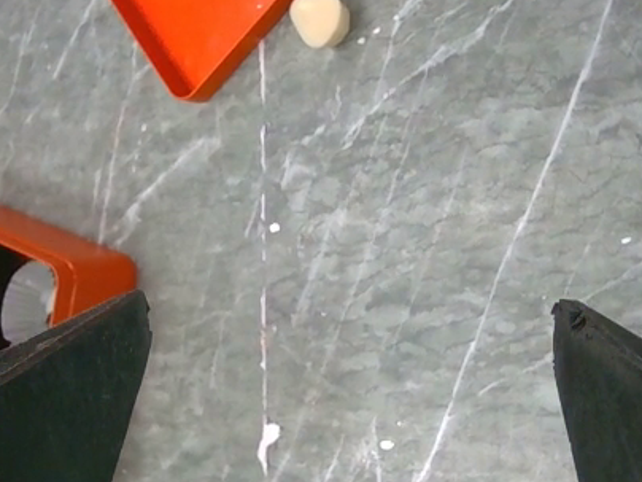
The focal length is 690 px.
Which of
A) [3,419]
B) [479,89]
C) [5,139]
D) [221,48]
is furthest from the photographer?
[5,139]

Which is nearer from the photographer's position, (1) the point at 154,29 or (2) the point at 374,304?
(2) the point at 374,304

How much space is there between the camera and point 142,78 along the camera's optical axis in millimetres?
478

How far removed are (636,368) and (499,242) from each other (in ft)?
0.84

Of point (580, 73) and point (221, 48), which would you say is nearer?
point (580, 73)

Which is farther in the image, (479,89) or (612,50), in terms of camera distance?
(479,89)

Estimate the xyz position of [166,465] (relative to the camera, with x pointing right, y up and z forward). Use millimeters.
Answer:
(-104, -152, 481)

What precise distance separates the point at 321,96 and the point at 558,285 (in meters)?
0.17

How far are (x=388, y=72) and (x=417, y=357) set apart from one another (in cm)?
15.7

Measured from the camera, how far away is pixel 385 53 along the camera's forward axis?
14.94 inches

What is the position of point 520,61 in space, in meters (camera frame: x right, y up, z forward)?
(0.101, 0.091, 0.339)

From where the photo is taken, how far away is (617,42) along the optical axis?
314mm

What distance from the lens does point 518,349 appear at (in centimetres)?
34.6

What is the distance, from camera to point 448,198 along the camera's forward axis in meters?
0.36

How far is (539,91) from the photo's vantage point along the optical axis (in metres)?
0.34

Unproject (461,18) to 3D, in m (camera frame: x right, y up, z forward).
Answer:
(0.074, 0.117, 0.355)

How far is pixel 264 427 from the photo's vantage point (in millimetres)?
434

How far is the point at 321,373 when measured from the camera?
1.346 feet

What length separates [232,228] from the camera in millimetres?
442

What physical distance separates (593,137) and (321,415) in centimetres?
22.0

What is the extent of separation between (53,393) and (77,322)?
0.80 inches

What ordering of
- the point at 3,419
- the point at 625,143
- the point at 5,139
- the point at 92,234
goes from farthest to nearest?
the point at 5,139 → the point at 92,234 → the point at 625,143 → the point at 3,419

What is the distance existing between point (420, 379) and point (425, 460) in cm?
4.4
